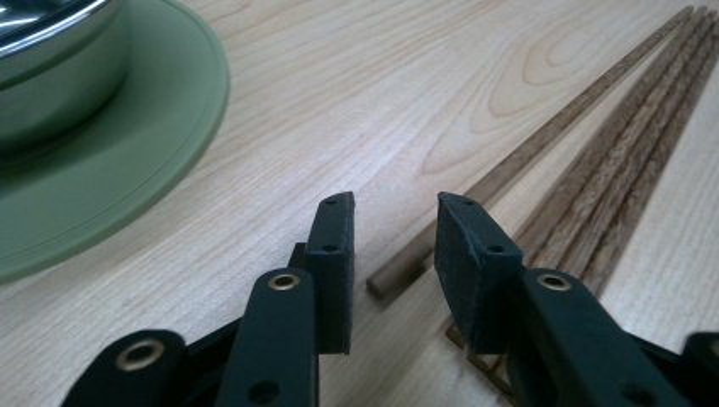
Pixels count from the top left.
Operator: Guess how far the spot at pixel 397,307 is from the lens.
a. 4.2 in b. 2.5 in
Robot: a
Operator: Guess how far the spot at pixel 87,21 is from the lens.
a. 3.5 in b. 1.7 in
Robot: a
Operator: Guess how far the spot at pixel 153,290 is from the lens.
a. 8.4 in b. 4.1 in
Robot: b
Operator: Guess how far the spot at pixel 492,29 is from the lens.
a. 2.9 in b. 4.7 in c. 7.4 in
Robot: c
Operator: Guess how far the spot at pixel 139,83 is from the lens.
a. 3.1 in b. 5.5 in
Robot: b
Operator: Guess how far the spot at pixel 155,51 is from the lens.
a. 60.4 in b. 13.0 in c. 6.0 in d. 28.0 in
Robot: c
